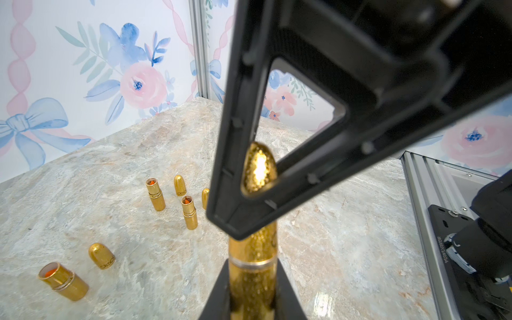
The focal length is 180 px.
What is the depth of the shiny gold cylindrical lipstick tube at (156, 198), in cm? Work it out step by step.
True size ≈ 5.8 cm
Edges: (150, 178), (161, 210)
Size in the image = √((161 - 150)² + (210 - 178)²) = 34 px
Depth = focal length · true size / size in the image = 180 · 5.8 / 34 = 30.7 cm
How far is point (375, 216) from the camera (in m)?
0.341
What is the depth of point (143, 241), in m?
0.273
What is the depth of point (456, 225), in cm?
31.2
